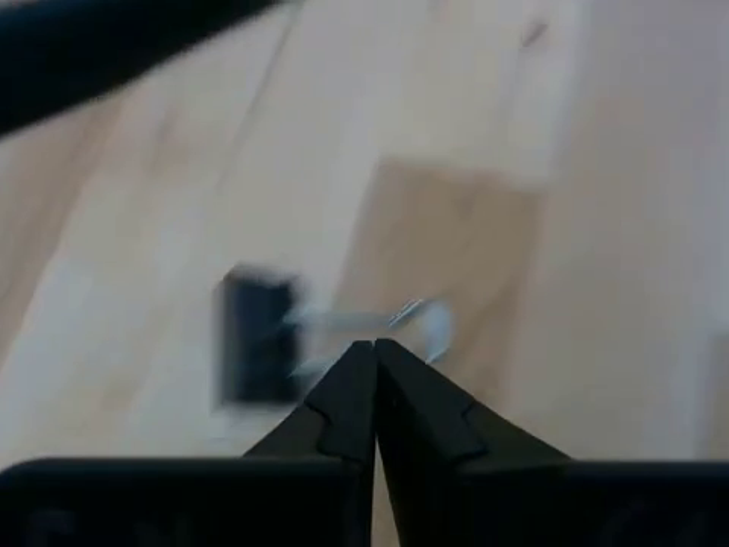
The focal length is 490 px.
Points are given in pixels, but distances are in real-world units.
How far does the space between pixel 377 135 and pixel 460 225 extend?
1.44 inches

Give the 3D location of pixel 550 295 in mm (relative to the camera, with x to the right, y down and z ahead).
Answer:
(46, 5, 125)

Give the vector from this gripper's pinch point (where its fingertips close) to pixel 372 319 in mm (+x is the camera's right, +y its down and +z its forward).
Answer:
(-1, -8, 18)

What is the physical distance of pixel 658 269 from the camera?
0.124m

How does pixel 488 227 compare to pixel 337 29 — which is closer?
pixel 488 227

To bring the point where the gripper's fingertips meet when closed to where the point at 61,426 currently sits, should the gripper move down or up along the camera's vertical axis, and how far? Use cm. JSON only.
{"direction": "down", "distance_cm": 2.1}

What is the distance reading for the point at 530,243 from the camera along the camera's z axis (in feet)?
0.424

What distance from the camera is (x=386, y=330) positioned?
126 mm

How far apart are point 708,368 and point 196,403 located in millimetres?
123

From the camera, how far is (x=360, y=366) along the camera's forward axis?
0.089m

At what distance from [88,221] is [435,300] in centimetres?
10.6

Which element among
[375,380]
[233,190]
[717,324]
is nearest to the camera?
[375,380]

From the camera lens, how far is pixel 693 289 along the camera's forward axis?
4.80 inches

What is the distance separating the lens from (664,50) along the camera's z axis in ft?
0.466

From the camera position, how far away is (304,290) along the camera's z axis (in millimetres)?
132

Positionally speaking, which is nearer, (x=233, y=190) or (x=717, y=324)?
(x=717, y=324)

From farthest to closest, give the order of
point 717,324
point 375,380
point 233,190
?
point 233,190, point 717,324, point 375,380

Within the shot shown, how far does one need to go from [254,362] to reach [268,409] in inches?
0.50

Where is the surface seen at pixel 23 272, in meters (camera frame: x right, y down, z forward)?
(-0.104, 0.000, 0.142)

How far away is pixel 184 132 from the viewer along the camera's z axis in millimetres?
151

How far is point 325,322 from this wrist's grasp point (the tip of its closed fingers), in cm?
2.4

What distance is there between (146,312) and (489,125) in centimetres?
11.0

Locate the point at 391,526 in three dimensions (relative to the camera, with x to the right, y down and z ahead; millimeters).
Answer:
(6, 58, 112)

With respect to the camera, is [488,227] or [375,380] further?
[488,227]

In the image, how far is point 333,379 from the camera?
0.274ft

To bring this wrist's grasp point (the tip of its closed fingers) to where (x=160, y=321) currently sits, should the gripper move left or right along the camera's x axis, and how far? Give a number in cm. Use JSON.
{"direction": "left", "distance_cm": 6.0}

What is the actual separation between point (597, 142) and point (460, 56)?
4.6 cm
